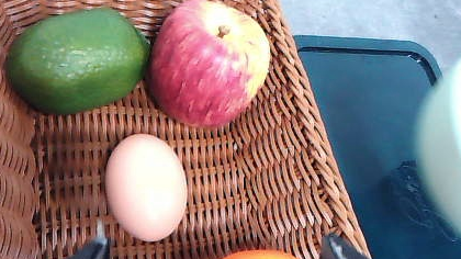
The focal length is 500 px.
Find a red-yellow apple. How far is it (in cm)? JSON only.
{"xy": [210, 59], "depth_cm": 27.5}
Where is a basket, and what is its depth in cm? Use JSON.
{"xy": [263, 178], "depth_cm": 31.6}
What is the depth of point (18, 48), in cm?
26.3
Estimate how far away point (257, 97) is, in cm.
33.2
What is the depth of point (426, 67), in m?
0.461
